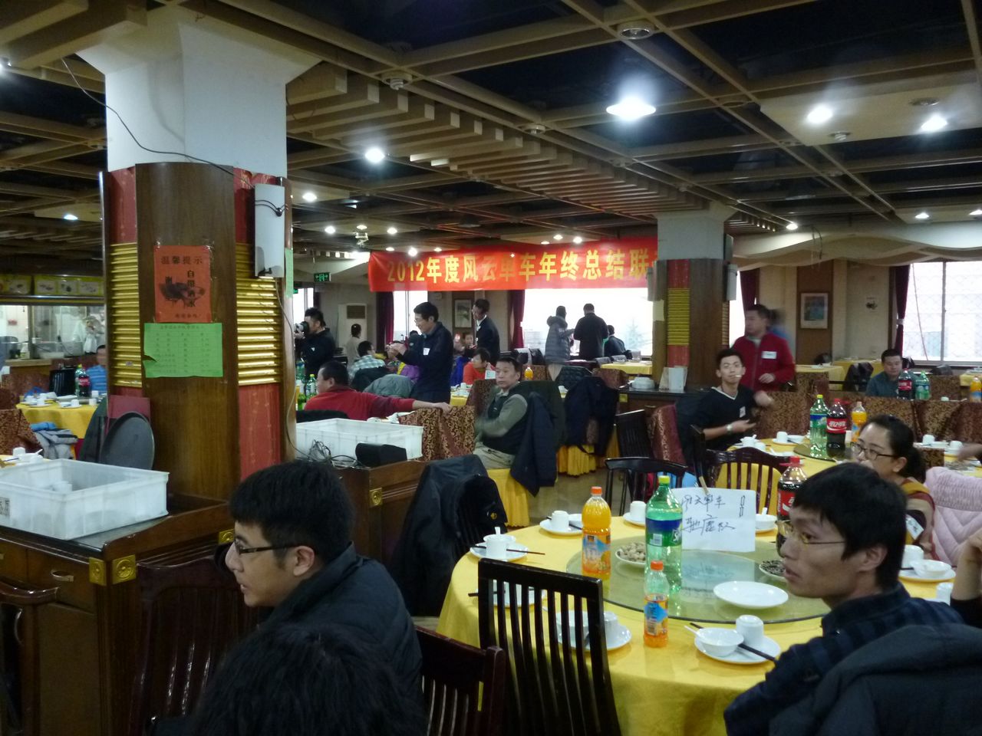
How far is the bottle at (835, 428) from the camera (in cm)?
452.3
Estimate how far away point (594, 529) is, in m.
2.367
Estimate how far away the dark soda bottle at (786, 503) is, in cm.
266.1
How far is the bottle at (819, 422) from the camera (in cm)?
450.4
